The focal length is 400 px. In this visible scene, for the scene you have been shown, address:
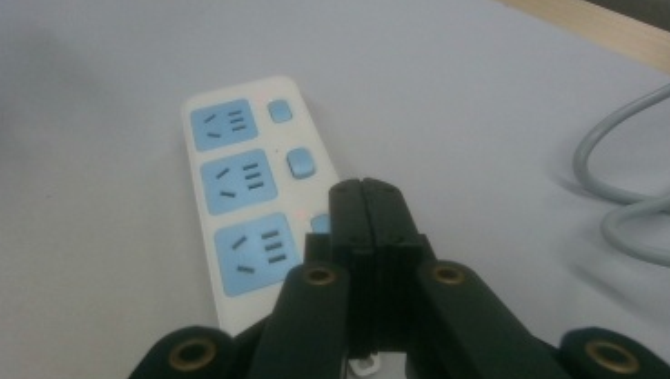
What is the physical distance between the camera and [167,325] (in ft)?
0.61

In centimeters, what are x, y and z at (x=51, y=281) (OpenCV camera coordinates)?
(-14.5, 4.8, 19.8)

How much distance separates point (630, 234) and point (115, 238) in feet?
0.91

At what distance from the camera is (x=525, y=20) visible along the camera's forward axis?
0.32 metres

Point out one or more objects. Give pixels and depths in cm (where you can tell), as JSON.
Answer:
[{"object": "grey cable", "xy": [641, 204]}, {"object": "strip", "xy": [240, 185], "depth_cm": 19.6}]

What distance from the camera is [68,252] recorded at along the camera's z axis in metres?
0.21

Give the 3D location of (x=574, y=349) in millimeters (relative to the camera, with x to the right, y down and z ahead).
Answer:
(35, 23, 58)

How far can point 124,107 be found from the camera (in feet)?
0.88

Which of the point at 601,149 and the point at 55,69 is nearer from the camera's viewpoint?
the point at 601,149

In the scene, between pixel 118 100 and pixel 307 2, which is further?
pixel 307 2

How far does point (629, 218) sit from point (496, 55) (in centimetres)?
15.3

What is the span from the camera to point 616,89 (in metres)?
0.28

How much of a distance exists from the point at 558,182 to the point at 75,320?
27.0 centimetres

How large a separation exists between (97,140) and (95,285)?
103 mm

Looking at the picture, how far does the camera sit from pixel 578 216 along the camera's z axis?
0.22 metres

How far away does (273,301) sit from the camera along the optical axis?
0.16m

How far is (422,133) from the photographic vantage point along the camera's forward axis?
25.5cm

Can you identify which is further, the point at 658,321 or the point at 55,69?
the point at 55,69
